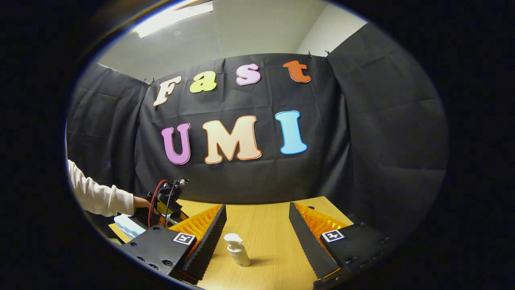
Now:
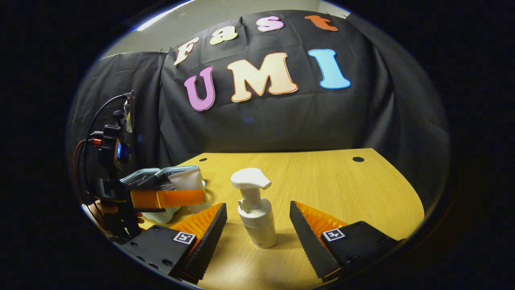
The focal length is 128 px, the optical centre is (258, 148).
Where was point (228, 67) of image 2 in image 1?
[203, 126]
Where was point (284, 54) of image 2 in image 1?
[253, 118]
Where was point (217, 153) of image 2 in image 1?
[190, 201]
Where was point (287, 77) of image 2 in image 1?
[253, 143]
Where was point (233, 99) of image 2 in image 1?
[206, 160]
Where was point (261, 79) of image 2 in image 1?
[231, 144]
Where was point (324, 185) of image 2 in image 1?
[280, 233]
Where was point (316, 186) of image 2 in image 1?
[274, 234]
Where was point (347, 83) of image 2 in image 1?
[304, 147]
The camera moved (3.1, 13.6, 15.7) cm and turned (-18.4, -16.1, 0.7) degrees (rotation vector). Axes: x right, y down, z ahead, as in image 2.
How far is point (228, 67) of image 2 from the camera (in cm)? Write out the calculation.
Match in image 1: (203, 126)
Lens distortion: too large to triangulate
Depth ≈ 62.7 cm
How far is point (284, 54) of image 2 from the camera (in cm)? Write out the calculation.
Match in image 1: (253, 118)
Lens distortion: too large to triangulate
Depth ≈ 52.5 cm
